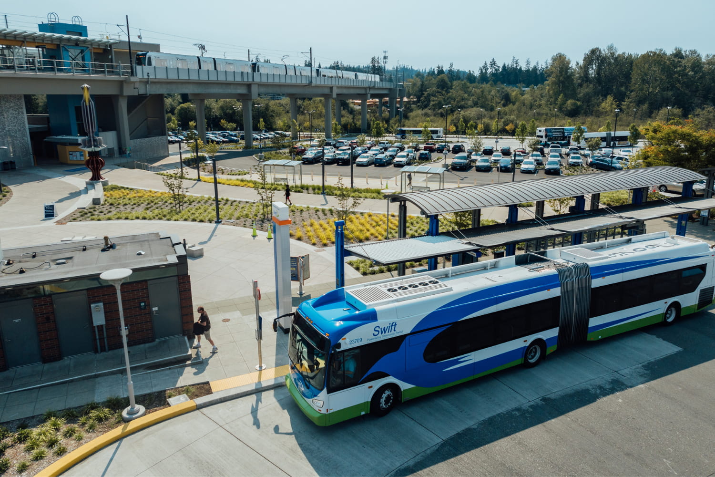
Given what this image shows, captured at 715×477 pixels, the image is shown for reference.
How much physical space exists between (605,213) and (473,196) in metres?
6.40

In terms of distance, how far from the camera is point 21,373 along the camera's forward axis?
39.5 feet

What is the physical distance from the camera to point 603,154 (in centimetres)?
5616

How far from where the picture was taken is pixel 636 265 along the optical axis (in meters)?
13.7

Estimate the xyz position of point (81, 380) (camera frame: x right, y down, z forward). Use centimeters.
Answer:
(-647, 333, 1185)

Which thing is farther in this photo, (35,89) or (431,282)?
(35,89)

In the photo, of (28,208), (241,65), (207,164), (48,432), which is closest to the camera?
(48,432)

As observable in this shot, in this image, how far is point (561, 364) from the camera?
12547 millimetres

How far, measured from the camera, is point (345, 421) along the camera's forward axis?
33.8ft

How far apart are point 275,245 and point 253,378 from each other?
12.7 ft

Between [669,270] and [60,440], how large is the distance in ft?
51.1

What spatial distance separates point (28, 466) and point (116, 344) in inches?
181

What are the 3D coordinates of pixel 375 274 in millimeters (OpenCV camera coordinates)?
(685, 1397, 19344)

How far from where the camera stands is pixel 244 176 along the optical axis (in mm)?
44219

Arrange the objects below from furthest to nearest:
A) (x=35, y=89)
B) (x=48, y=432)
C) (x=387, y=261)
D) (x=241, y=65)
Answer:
(x=241, y=65) → (x=35, y=89) → (x=387, y=261) → (x=48, y=432)

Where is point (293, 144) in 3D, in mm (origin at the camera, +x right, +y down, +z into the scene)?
(-7557, -11096, 59500)

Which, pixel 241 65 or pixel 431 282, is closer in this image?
pixel 431 282

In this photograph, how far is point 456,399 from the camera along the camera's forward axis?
11047mm

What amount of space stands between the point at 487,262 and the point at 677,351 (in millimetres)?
5598

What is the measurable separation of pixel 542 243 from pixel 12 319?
1746cm

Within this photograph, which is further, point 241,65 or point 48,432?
point 241,65

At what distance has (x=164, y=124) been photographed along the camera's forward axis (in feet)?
193

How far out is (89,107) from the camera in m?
30.0
